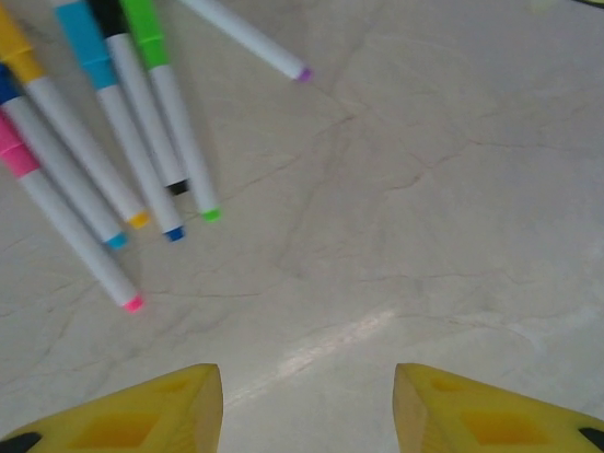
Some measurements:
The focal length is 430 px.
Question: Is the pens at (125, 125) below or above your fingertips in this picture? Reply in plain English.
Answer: The pens at (125, 125) appears above the fingertips in the picture.

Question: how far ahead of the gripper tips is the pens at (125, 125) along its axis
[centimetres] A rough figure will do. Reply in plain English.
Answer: In the pointing direction, the distance still to close between the jaws and the pens at (125, 125) is 12 cm.

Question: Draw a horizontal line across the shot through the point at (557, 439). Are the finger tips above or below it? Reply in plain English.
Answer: In the shot, the finger tips are above the point at (557, 439).

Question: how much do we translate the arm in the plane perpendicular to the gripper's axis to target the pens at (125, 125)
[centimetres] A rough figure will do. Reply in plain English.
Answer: For a straight-on approach to the pens at (125, 125), shift the end effector 8 cm left and 3 cm up.

